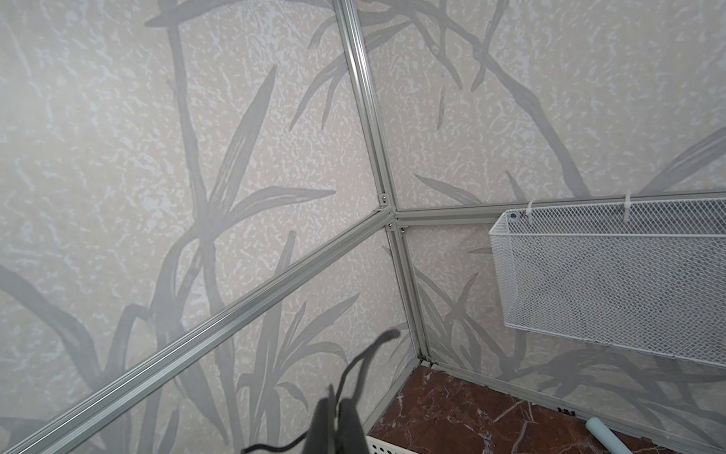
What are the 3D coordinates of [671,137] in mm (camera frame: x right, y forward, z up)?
(421, 474, 114)

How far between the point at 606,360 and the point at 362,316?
0.473 m

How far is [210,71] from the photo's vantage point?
46.9 cm

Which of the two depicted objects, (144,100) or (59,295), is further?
(144,100)

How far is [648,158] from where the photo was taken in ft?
1.626

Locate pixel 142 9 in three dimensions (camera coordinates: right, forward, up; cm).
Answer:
(-29.0, 39.8, 26.7)

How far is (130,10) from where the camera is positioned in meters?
0.389

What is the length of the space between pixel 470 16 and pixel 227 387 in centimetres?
70.2

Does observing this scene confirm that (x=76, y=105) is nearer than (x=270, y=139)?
Yes

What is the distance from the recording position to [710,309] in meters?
0.450

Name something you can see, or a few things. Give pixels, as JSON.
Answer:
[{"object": "dark cable", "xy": [378, 341]}]

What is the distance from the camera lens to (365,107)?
2.341 feet

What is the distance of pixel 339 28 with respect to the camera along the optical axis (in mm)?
673

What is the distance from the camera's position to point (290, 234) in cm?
58.5

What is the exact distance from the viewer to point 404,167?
29.05 inches

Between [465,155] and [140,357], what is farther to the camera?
[465,155]

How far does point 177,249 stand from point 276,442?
37.1 centimetres

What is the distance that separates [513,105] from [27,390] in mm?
763
